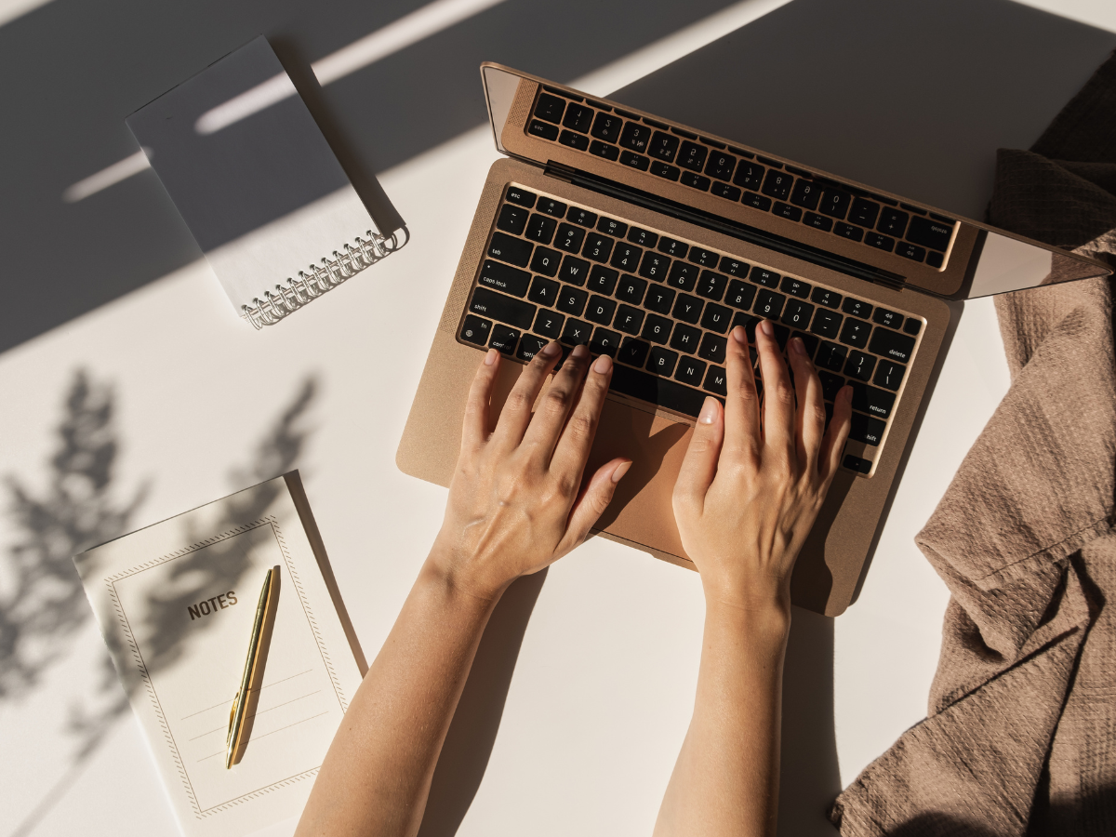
distance camera the gold pen at (x=252, y=666)
[A] 0.86 m
[B] 0.31 m
[C] 0.52 m
C
Determine the distance from the laptop at (x=683, y=289) to the gold pen at (x=252, y=666).
[A] 0.52 m
[B] 0.35 m
B
Find the depth of the laptop at (x=683, y=289).
[A] 0.72 m
[B] 0.24 m
[C] 0.35 m
[D] 0.50 m
D
Compute the depth of the laptop keyboard at (x=672, y=313) in camera coordinates.
[A] 0.50 m
[B] 0.23 m
A
